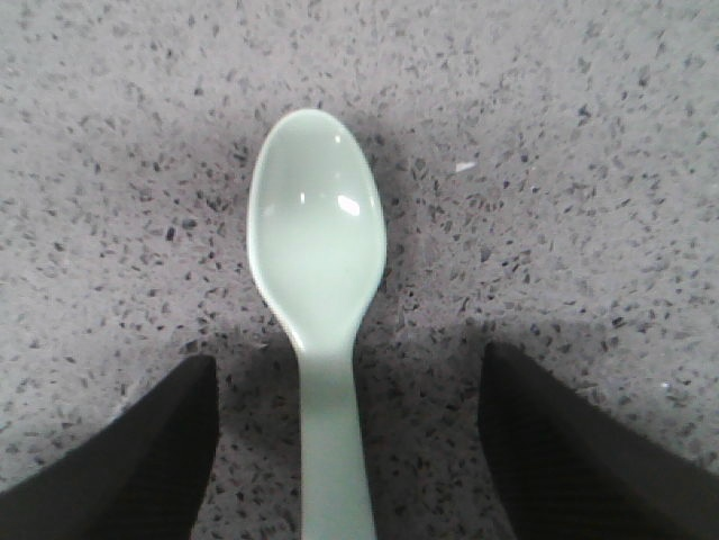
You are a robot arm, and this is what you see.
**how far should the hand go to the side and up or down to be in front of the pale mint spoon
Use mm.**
About 7 mm left and 28 mm up.

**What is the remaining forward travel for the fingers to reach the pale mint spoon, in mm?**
Still 25 mm.

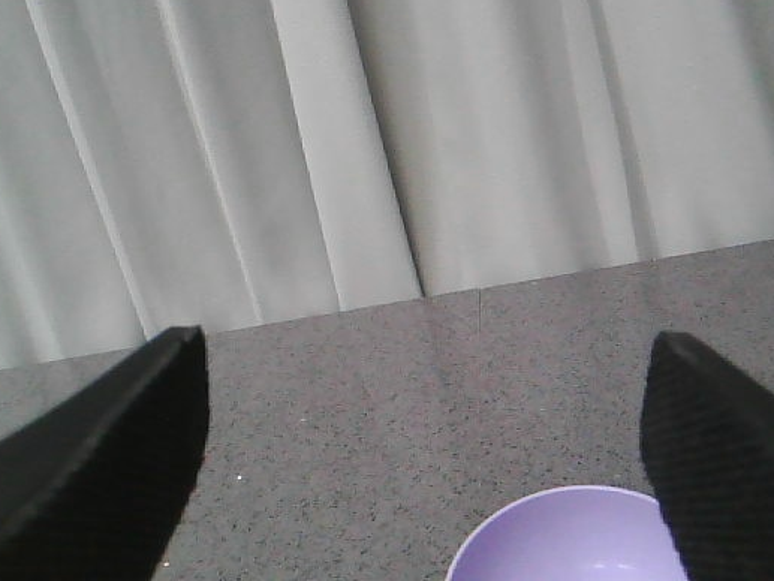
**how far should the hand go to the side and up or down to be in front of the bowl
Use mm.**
About 75 mm right and 243 mm down.

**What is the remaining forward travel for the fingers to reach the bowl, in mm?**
Still 211 mm.

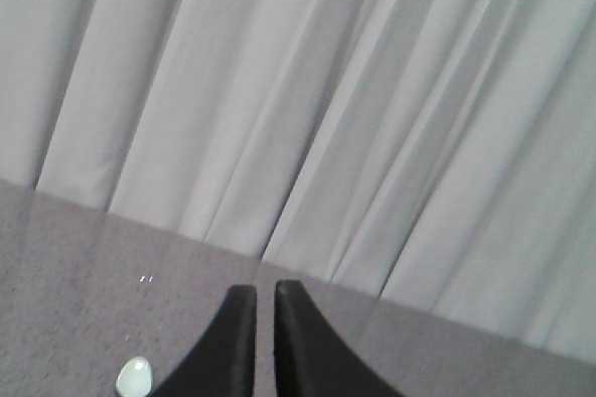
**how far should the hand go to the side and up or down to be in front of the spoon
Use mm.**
About 115 mm left and 271 mm down.

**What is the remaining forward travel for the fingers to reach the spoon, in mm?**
Still 278 mm.

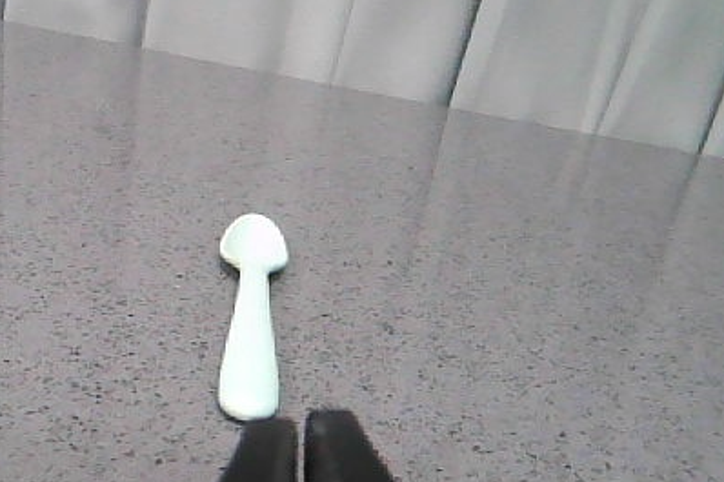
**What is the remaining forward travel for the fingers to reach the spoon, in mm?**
Still 292 mm.

